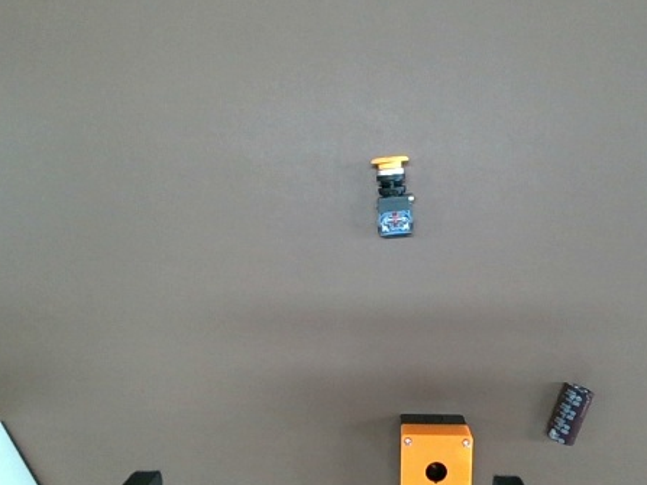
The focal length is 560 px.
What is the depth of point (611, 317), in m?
0.604
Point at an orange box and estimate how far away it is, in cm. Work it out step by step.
Pixel: (439, 443)
Opposite edges: (401, 460), (472, 462)
Apparent size = sqrt((472 - 401)**2 + (462 - 460)**2) = 71 px
Actual size ~ 7.1 cm
Depth = focal length * actual size / apparent size = 560 * 7.1 / 71 = 56.0 cm
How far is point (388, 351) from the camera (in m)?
0.616
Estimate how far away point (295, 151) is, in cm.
59.1
